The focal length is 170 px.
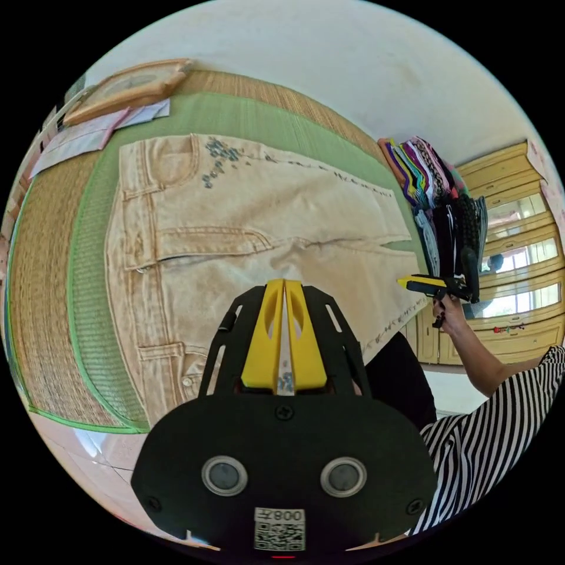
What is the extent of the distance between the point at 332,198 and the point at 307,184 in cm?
8.3

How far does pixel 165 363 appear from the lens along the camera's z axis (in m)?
0.176

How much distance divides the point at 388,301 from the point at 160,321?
0.527 metres

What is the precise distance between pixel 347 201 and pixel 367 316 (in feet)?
1.062

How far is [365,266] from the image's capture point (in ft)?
1.277

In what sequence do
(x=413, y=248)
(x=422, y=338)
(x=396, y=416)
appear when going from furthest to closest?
(x=422, y=338), (x=413, y=248), (x=396, y=416)

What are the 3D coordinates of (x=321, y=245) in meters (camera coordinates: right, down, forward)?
(0.071, -0.085, 0.323)

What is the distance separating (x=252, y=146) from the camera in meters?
0.295

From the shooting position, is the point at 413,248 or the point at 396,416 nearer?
the point at 396,416

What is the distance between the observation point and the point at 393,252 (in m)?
0.505

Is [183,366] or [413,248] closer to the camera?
[183,366]

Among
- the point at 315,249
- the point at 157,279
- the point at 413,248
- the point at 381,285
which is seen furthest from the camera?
the point at 413,248

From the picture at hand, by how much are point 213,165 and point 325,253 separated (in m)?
0.287

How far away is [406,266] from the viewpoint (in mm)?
552

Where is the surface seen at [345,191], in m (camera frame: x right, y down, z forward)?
(0.177, -0.289, 0.428)

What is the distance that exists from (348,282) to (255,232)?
8.64 inches

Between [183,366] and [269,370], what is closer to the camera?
[269,370]

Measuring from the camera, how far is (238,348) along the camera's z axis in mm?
73

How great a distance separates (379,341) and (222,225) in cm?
43.8

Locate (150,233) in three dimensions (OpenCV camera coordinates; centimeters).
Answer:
(-19.8, -7.8, 18.4)

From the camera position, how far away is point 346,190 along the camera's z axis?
43.2 centimetres

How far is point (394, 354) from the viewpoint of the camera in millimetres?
401

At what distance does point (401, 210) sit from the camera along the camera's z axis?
0.664 meters
